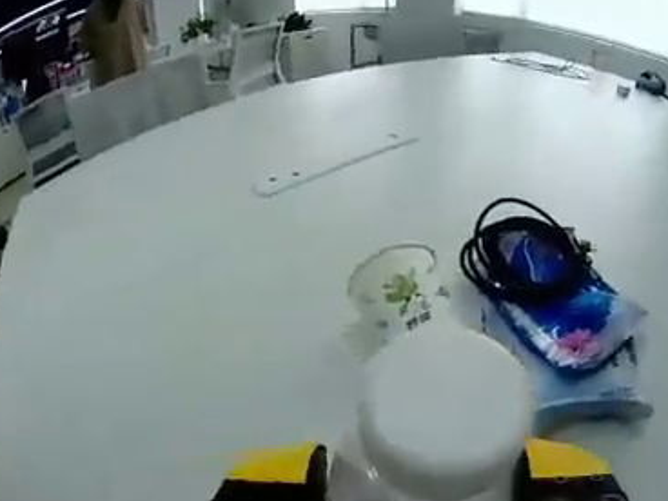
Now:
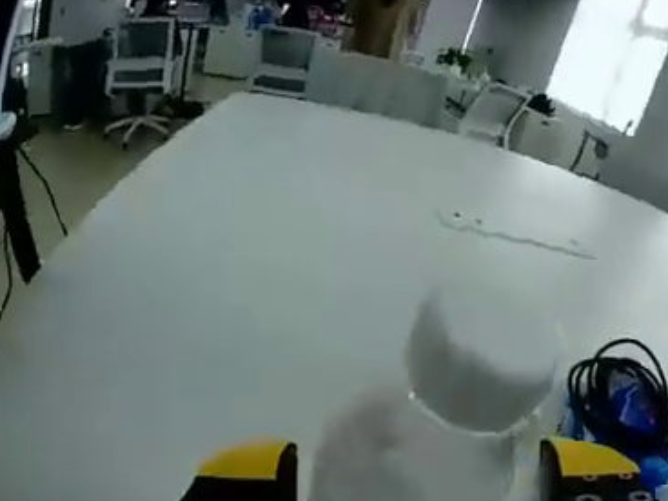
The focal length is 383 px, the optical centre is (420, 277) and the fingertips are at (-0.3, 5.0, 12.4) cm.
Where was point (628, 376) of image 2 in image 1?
[516, 232]
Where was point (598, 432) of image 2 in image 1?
[522, 302]
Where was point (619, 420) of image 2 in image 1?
[533, 280]
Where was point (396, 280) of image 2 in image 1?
[257, 272]
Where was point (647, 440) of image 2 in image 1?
[568, 281]
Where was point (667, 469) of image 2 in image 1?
[601, 297]
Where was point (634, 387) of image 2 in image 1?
[526, 239]
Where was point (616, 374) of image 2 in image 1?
[504, 236]
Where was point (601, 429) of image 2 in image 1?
[523, 296]
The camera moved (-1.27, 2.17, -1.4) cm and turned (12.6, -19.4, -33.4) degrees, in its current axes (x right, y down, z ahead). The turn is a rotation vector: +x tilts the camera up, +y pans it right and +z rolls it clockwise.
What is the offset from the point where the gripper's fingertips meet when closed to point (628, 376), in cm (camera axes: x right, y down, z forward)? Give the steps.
Same point in image 1: (516, 232)
Lens distortion: too large to triangulate
Depth by eye ≈ 30.3 cm
Right of the camera ≈ 18.9 cm
Down from the camera ≈ 9.0 cm
Offset = (right, down, depth) - fingertips = (18.9, 9.0, 30.3) - (-0.3, 5.0, 12.4) = (19.2, 4.0, 17.9) cm
Between the fingers? no
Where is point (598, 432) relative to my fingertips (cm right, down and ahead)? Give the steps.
Same point in image 1: (522, 302)
Lens distortion: too large to triangulate
Depth by eye ≈ 26.0 cm
Right of the camera ≈ 13.9 cm
Down from the camera ≈ 12.2 cm
Offset = (right, down, depth) - fingertips = (13.9, 12.2, 26.0) - (-0.3, 5.0, 12.4) = (14.2, 7.2, 13.6) cm
Between the fingers? no
